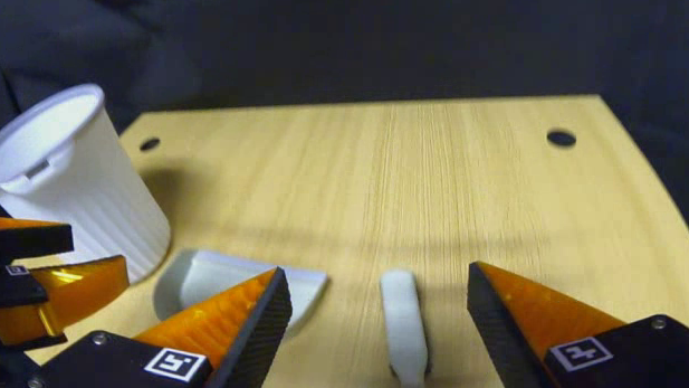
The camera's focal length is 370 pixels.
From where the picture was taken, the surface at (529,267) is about 0.351 m away.
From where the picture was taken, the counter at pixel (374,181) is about 0.494 m away.
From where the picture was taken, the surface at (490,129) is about 0.512 m away.
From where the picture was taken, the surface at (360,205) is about 0.470 m away.
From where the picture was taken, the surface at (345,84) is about 0.568 m away.
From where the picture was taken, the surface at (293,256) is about 0.427 m away.
